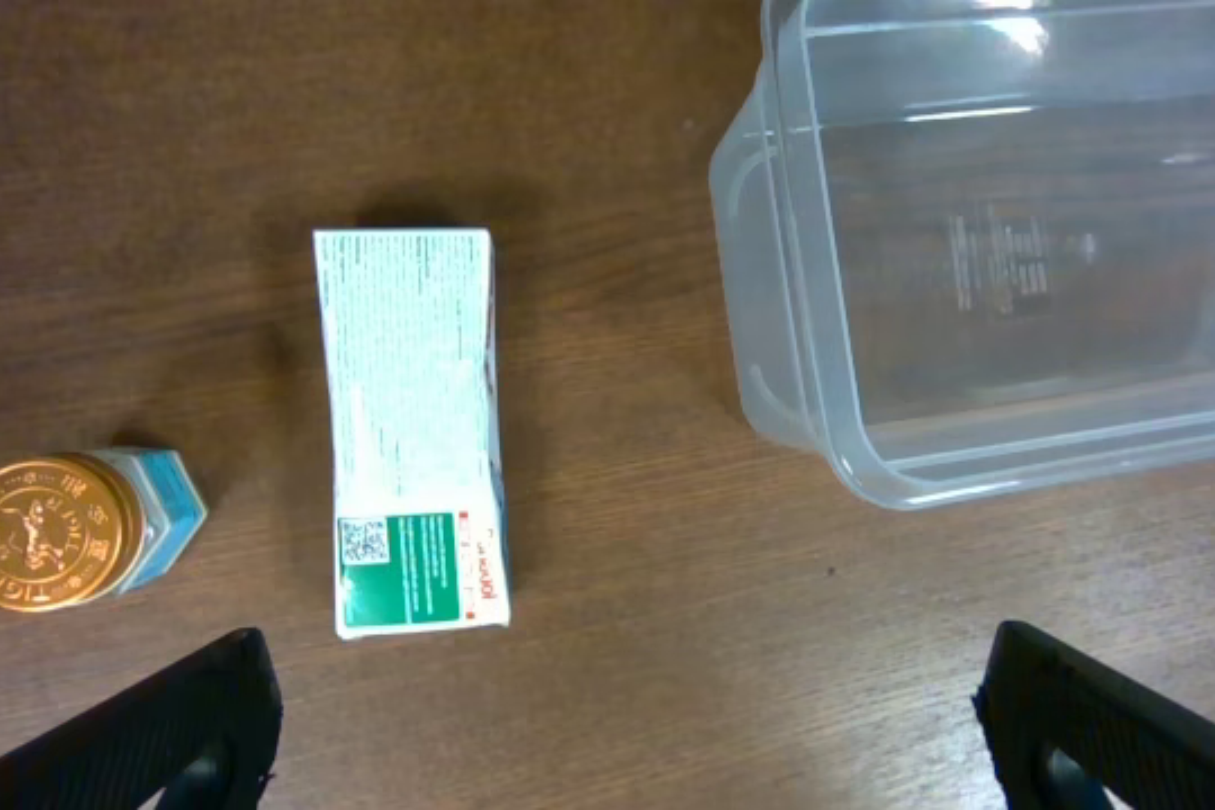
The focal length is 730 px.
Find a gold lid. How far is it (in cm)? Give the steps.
Position in the image: (41, 529)
Edges: (47, 460), (47, 608)
Span in pixels = 608 - 460 = 148 px
True span ≈ 3.7 cm
Depth = focal length · true span / span in pixels = 730 · 3.7 / 148 = 18.2 cm
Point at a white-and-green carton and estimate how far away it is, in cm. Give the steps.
Position in the image: (406, 280)
Edges: (402, 231), (423, 631)
Span in pixels = √((423 - 402)² + (631 - 231)²) = 401 px
True span ≈ 11.8 cm
Depth = focal length · true span / span in pixels = 730 · 11.8 / 401 = 21.5 cm
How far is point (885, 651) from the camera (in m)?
0.27
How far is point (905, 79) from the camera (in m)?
0.25
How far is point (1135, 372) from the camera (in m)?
0.29
